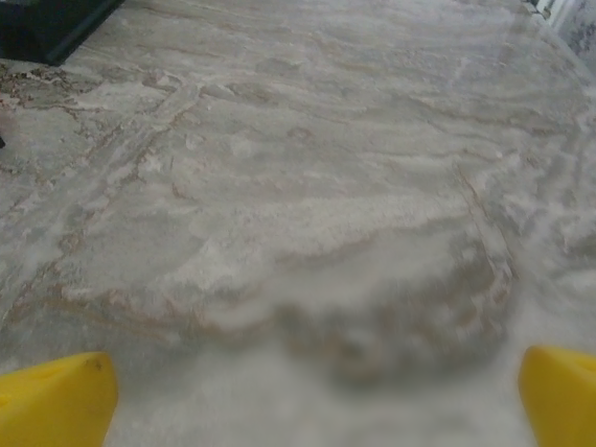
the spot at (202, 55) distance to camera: 11.8 in.
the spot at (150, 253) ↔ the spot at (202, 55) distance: 6.9 in.
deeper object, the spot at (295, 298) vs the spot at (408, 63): The spot at (408, 63).
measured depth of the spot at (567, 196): 8.9 in.
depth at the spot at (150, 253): 7.5 in.
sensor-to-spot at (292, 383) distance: 6.1 in.
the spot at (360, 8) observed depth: 14.4 in.
